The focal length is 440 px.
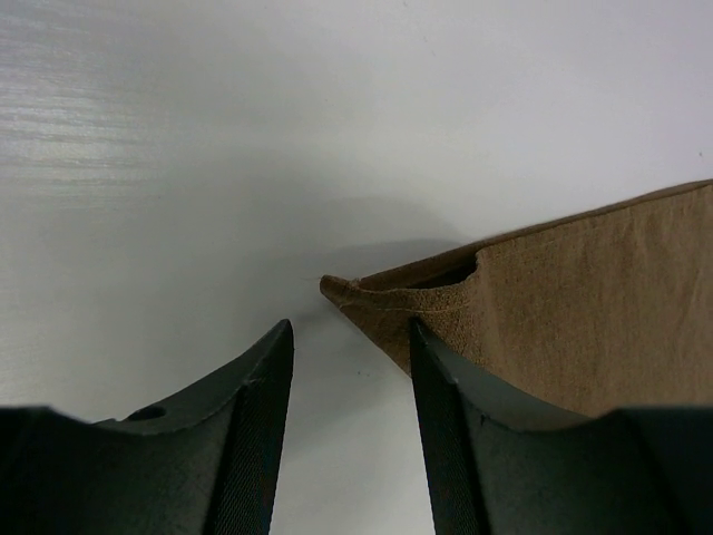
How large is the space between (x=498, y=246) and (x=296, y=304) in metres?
0.109

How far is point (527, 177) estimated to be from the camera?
23.2cm

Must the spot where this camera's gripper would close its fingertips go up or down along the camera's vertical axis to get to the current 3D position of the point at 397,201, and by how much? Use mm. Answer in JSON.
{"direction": "up", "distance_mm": 49}

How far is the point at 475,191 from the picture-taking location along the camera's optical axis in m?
0.210

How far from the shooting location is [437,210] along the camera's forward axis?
7.72 inches

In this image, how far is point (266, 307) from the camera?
15.3 centimetres

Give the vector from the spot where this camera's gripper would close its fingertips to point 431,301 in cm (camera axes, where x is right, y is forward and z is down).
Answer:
(3.2, 2.0, -0.8)

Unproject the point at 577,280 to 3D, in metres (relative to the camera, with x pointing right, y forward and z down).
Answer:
(0.133, 0.258, 0.007)

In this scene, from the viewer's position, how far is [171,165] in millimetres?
134

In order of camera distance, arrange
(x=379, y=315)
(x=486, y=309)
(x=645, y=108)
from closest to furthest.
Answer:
(x=379, y=315) < (x=486, y=309) < (x=645, y=108)

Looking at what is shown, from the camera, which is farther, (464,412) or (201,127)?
(201,127)

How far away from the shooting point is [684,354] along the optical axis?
1.161 feet

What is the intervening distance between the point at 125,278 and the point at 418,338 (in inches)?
3.49

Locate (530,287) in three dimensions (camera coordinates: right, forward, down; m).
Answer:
(0.094, 0.232, 0.010)

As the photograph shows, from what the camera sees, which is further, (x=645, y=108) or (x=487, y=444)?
(x=645, y=108)

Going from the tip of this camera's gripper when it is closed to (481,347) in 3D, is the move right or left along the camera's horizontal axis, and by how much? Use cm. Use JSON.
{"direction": "right", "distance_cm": 6.1}

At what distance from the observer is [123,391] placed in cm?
12.8

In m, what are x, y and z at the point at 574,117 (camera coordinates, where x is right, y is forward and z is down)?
(0.129, 0.254, -0.089)

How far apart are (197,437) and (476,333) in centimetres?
15.7

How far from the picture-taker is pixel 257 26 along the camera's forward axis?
14.8 cm

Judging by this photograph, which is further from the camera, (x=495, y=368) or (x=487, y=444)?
(x=495, y=368)

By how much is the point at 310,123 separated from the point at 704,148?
372 millimetres

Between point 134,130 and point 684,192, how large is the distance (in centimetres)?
39.2

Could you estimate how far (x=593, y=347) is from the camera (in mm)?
270

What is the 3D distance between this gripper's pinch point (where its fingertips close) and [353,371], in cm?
3.2

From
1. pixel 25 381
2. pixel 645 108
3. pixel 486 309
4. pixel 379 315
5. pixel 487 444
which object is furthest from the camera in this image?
pixel 645 108
